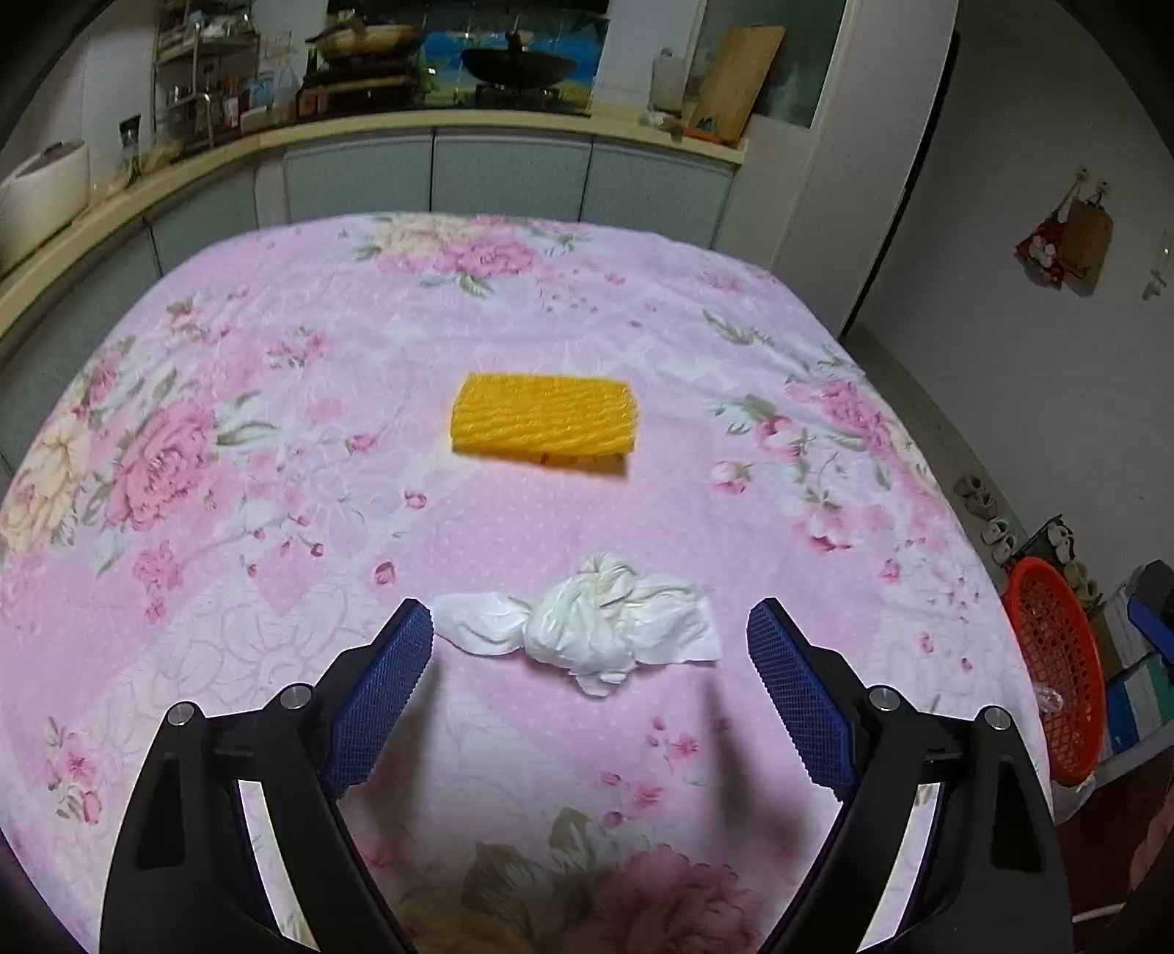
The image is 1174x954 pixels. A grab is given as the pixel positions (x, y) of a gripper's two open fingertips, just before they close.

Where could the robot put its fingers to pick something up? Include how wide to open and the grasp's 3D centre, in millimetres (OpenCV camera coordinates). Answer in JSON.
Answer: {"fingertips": [[445, 415], [641, 433]], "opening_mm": 90, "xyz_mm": [-19, -29, 201]}

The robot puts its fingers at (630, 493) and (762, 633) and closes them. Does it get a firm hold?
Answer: No

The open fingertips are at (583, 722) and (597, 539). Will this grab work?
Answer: Yes

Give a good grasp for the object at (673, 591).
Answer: [[544, 542], [687, 707]]

